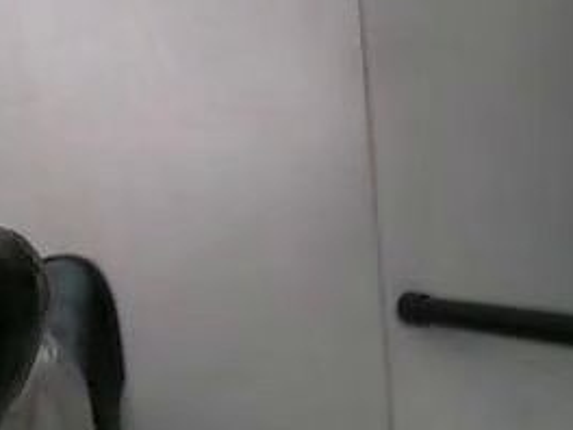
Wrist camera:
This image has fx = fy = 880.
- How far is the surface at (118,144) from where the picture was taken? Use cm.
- The surface at (118,144) appears at a camera distance of 61.2 cm.
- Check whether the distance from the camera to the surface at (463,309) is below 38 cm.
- No
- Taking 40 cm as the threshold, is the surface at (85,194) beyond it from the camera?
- Yes
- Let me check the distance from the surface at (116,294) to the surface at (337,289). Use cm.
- The distance separating the surface at (116,294) and the surface at (337,289) is roughly 15.7 cm.
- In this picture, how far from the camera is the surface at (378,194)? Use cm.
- The estimated depth of the surface at (378,194) from the camera is 62.8 cm.
